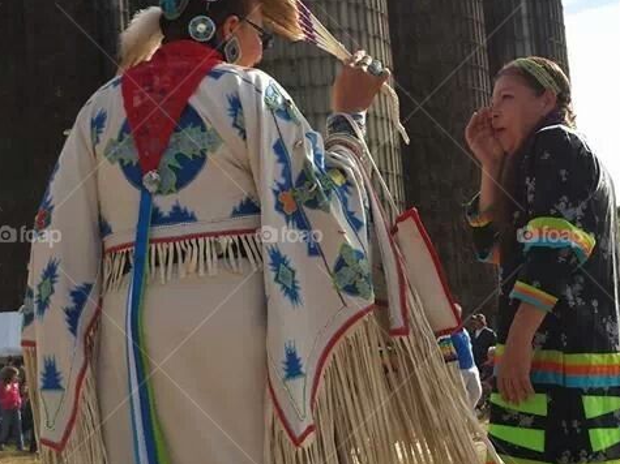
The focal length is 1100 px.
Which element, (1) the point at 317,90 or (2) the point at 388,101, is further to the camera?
(1) the point at 317,90

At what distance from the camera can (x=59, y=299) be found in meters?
2.69

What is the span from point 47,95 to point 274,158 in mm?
20370

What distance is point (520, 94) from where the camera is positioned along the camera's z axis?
3205 mm

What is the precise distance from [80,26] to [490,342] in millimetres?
12572

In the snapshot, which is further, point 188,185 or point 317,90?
point 317,90

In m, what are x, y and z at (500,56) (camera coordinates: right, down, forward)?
(4.31, -3.98, 24.97)

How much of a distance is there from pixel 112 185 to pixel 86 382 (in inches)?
19.4

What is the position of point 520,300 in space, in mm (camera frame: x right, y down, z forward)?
(548, 178, 2904)

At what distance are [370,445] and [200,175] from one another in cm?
76

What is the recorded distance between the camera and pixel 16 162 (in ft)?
72.4

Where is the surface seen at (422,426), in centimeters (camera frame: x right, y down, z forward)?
(27, 47, 269)

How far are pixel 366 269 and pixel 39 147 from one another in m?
20.3

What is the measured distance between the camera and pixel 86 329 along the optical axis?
2.70m

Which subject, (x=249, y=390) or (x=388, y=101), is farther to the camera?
(x=388, y=101)

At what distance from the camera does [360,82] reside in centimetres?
293

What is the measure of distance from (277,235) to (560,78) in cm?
115

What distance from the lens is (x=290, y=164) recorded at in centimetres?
260

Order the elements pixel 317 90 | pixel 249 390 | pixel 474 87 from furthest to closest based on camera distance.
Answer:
1. pixel 474 87
2. pixel 317 90
3. pixel 249 390

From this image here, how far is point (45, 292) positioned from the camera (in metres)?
2.71

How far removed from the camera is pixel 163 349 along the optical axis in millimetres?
2619

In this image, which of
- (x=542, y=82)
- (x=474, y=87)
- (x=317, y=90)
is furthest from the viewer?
(x=474, y=87)

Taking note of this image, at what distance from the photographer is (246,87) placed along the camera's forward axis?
2.67 meters
